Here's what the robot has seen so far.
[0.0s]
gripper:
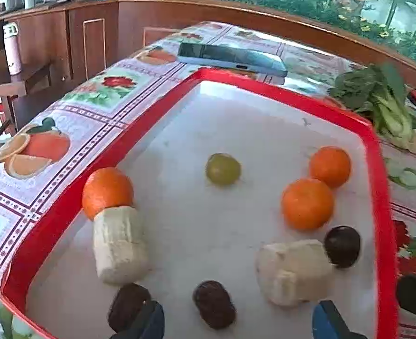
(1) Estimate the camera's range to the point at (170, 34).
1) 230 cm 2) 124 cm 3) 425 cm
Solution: 2
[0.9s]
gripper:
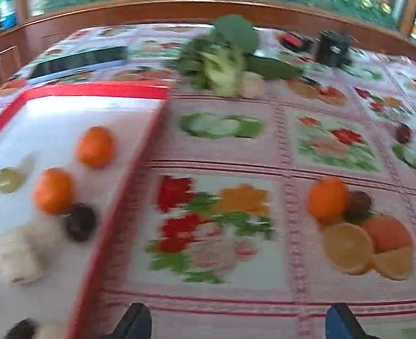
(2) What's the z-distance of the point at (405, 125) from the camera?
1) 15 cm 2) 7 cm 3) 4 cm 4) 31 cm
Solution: 4
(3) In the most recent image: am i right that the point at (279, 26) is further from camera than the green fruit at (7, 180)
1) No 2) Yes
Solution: 2
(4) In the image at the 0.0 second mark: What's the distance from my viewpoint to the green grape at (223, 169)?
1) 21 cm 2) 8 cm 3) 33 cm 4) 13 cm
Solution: 1
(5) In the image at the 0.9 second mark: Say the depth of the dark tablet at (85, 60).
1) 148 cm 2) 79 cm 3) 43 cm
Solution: 3
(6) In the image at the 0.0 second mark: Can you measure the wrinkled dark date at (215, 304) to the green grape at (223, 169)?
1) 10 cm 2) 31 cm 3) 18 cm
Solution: 1
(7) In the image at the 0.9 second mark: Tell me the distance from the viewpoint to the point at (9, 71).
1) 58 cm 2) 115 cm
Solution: 2
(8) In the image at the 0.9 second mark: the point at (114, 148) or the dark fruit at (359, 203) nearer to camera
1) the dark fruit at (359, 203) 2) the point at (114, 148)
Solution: 1
